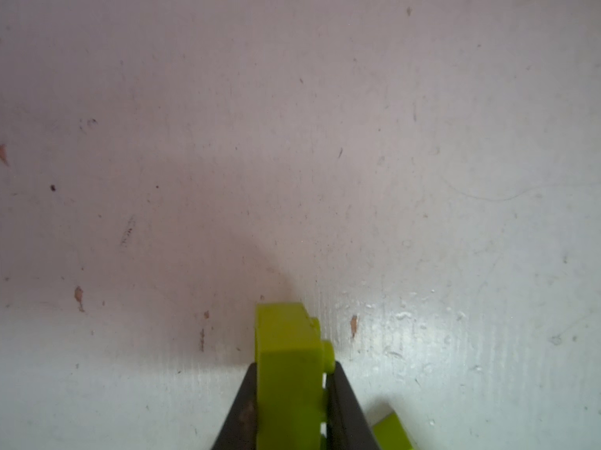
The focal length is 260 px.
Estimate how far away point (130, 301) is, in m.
0.12
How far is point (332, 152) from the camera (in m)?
0.11
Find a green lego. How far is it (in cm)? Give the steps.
Location: (294, 356)
Endpoints: (256, 386), (322, 386)
Size in the image = 322 - 256 = 66 px
Actual size ≈ 1.8 cm
Depth = focal length * actual size / size in the image = 260 * 1.8 / 66 = 7.1 cm
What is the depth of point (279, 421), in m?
0.07
